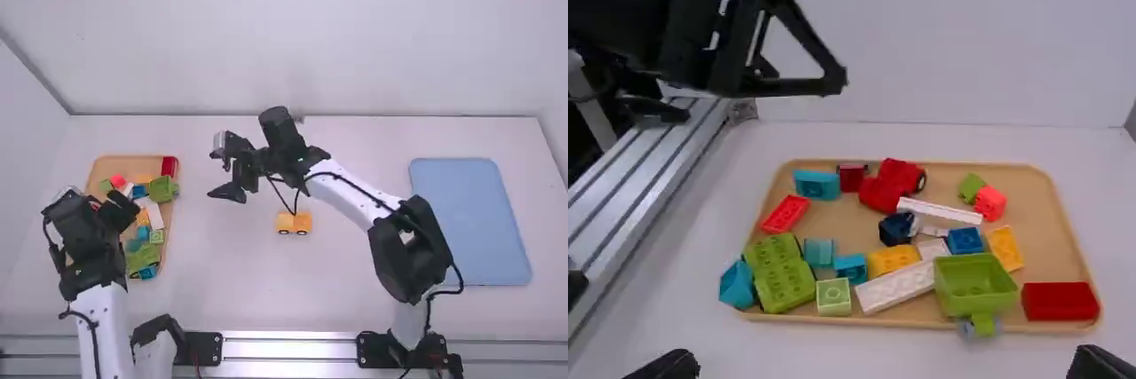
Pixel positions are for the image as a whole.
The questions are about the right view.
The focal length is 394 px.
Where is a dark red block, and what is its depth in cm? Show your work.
Position in the image: (1059, 300)
Edges: (1021, 301), (1097, 301)
Span in pixels = 1097 - 1021 = 76 px
True span ≈ 7.1 cm
Depth = focal length * true span / span in pixels = 394 * 7.1 / 76 = 36.8 cm
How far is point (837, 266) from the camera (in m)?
0.401
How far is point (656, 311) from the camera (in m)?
0.404
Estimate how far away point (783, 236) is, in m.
0.437
